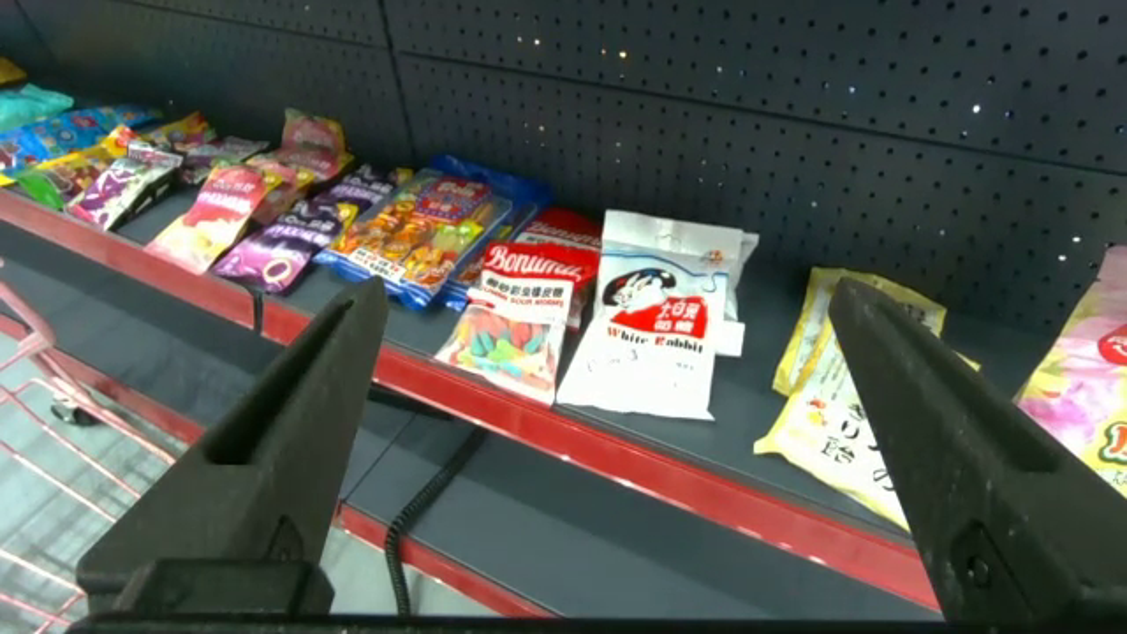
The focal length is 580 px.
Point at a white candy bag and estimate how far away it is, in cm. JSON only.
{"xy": [640, 370], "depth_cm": 51.9}
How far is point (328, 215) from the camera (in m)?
0.72
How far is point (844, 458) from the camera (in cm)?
45.8
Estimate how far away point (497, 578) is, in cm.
81.0
